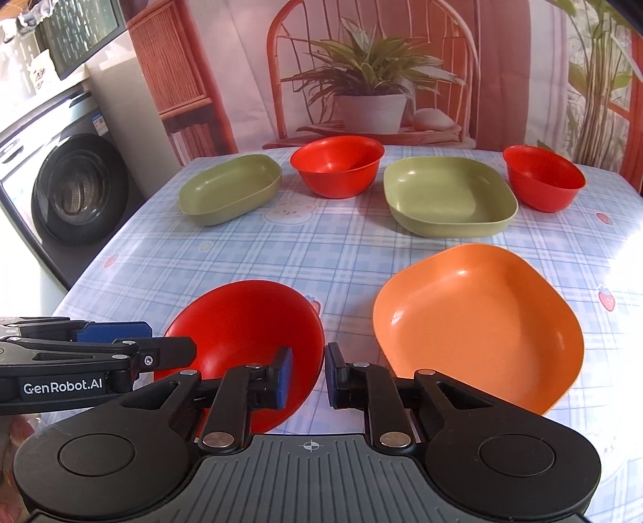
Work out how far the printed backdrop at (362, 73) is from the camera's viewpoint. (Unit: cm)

47.3 centimeters.

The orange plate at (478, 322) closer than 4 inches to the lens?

No.

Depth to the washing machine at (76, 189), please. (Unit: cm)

101.9 centimeters.

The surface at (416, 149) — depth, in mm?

447 millimeters.

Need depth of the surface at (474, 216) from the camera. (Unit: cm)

29.7 centimeters.

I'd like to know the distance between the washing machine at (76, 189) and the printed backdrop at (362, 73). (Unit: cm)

127.4 centimeters.

